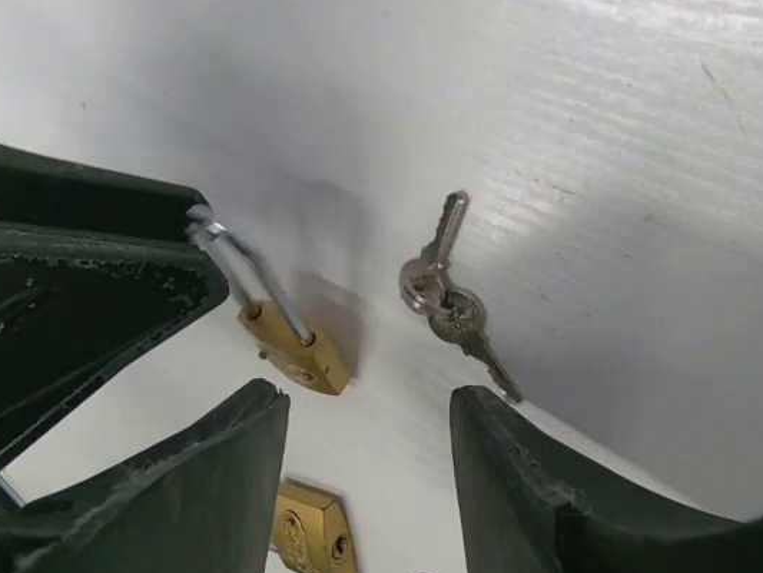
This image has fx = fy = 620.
Is the gripper currently to the right of the key seen at x=458, y=327, so that it must move left?
(A) Yes (B) No

(B) No

Compared with the jaws, is the brass padlock seen at x=298, y=348 on the left or the right?
(A) left (B) right

(A) left

How far is the brass padlock seen at x=298, y=348 beyond where the jaws currently end, along the gripper axis?
(A) 30 millimeters (B) 15 millimeters

(A) 30 millimeters

